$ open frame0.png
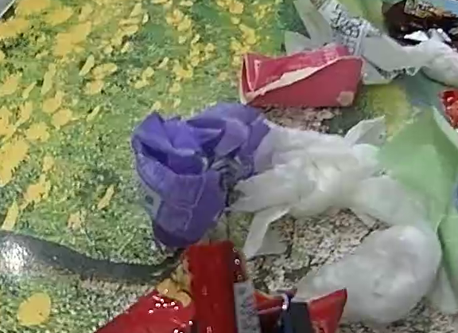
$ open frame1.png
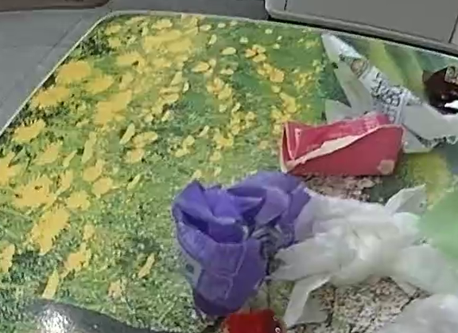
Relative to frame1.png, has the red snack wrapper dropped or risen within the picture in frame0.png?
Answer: Risen
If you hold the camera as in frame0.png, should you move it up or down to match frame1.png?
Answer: Up
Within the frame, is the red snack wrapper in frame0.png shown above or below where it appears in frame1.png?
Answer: Above
